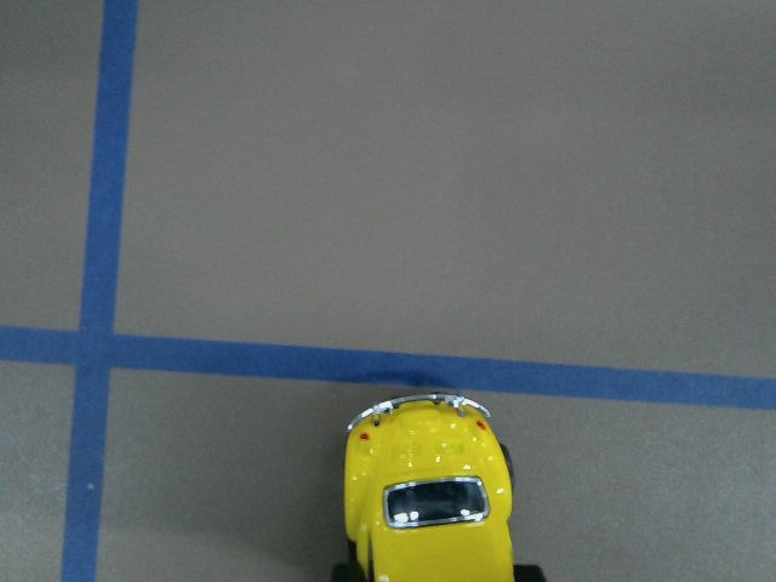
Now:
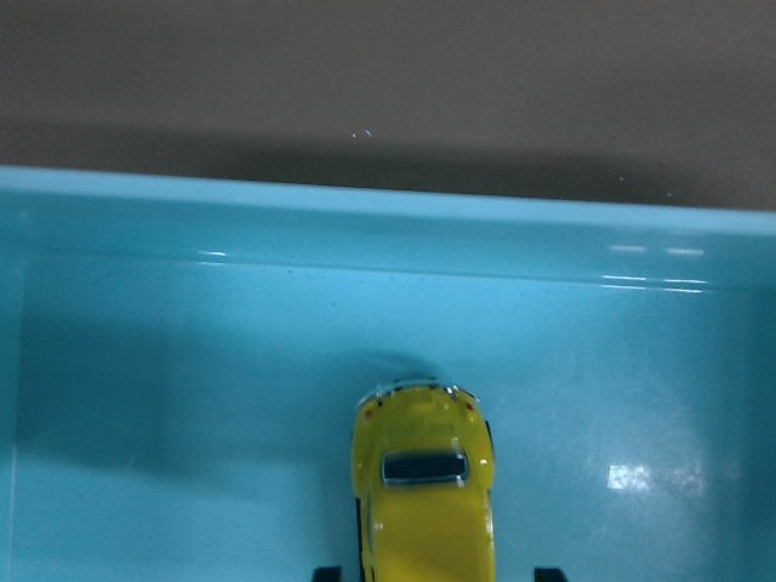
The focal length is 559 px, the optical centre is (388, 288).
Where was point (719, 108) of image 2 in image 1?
out of view
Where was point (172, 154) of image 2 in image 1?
out of view
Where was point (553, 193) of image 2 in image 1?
out of view
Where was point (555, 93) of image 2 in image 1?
out of view
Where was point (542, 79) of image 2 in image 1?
out of view
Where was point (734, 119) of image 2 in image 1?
out of view
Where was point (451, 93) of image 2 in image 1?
out of view
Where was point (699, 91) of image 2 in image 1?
out of view
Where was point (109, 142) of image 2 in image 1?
out of view
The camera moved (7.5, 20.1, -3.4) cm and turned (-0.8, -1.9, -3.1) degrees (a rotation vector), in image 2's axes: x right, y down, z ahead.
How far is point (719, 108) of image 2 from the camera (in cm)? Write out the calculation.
Match in image 1: out of view, so can't triangulate
Depth ~ 21.0 cm
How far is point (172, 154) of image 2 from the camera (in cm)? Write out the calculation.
Match in image 1: out of view, so can't triangulate
Depth ~ 20.6 cm
